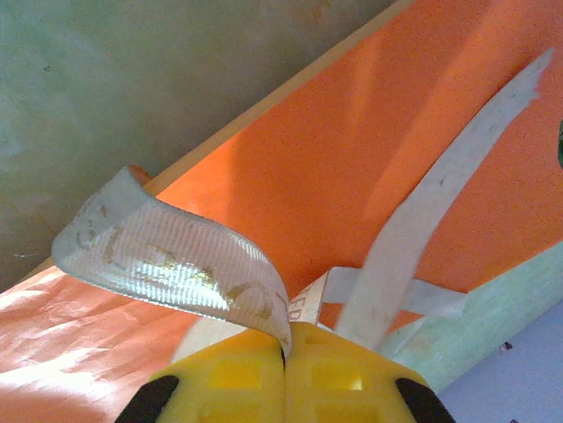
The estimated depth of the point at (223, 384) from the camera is 0.072 meters.
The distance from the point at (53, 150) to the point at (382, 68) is 0.110 meters.
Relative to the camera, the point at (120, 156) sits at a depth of 0.120 meters.
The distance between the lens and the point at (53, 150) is 0.110 meters.
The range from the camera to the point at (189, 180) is 0.108 meters.
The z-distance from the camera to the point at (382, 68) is 0.113 meters.
